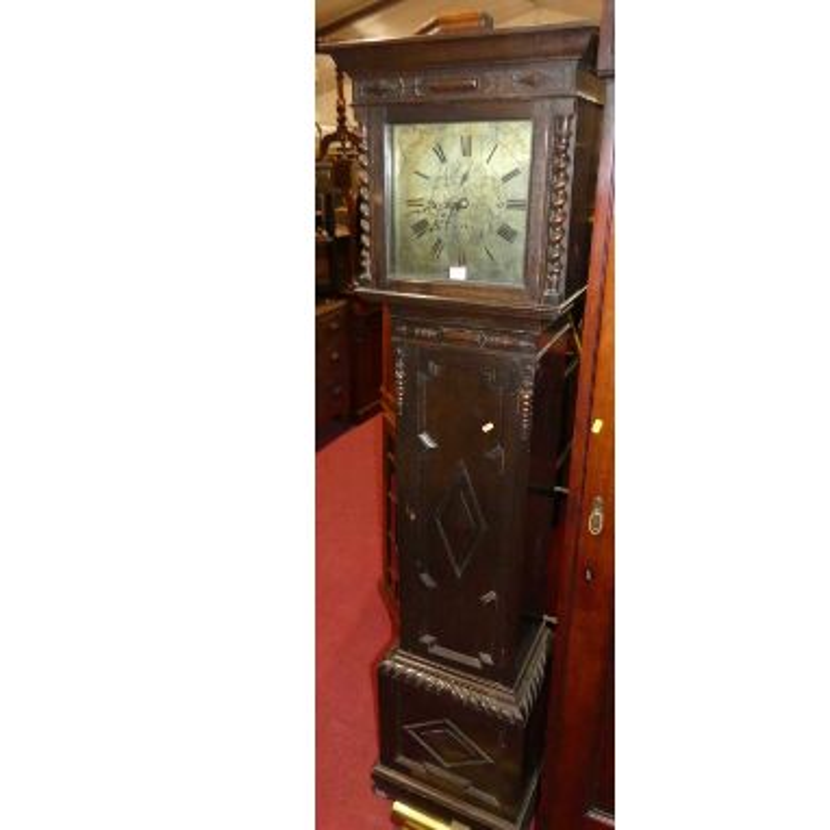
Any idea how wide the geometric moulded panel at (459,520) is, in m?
Approximately 0.12 m.
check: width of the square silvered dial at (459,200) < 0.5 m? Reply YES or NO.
YES
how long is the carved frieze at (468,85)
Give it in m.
It's about 0.42 m long.
